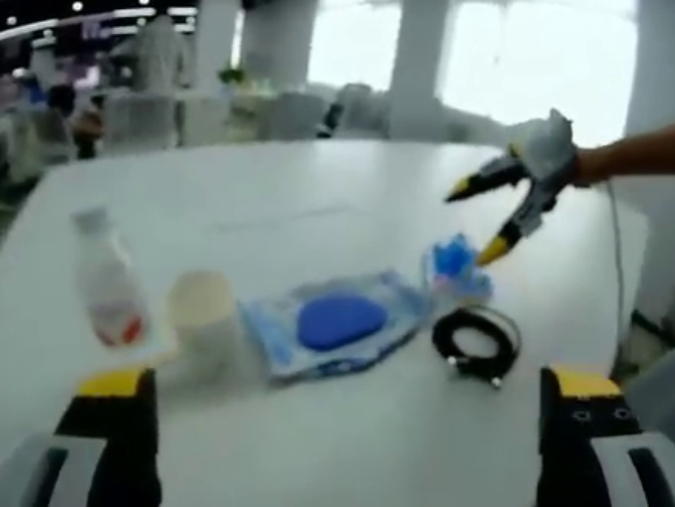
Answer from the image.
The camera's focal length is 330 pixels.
The direct distance between the surface at (402, 50) and the surface at (201, 476) works out to 354.2 centimeters.
Comparing how far the surface at (362, 85) and the surface at (396, 201) are from the camera, the nearer is the surface at (396, 201).
Between the surface at (549, 351) and the surface at (127, 189), the one closer to the camera is the surface at (549, 351).
Out of the surface at (402, 50) and the surface at (405, 370), closest to the camera is the surface at (405, 370).
